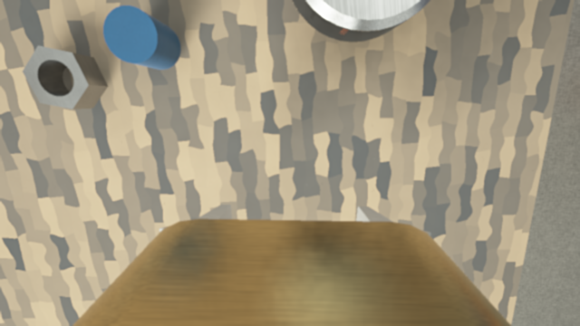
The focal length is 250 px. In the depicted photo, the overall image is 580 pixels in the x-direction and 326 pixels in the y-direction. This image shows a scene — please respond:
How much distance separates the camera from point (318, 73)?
164mm

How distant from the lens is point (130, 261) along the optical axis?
19.6cm

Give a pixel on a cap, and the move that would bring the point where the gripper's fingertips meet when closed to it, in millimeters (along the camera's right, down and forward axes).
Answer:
(140, 38), offset (-79, -93, -14)

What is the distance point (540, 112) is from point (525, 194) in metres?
0.059

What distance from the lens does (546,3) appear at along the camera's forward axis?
0.156m

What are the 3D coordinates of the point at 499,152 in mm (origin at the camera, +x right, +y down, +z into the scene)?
(149, -7, 179)

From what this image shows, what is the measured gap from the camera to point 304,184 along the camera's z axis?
18.2cm

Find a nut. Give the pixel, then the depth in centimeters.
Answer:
(52, 80), 15.5 centimeters

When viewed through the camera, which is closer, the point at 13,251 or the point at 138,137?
the point at 138,137

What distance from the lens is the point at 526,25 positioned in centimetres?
15.9

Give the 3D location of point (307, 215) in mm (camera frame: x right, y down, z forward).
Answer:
(13, 39, 188)

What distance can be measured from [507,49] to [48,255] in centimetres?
35.7

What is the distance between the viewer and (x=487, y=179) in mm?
184

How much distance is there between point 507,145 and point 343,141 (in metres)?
0.117

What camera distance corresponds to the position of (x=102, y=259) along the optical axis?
195 mm

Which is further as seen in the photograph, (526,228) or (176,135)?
(526,228)

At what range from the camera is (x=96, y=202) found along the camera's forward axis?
18.3cm

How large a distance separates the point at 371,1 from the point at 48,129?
215 mm

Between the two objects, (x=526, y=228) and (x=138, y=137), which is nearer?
(x=138, y=137)
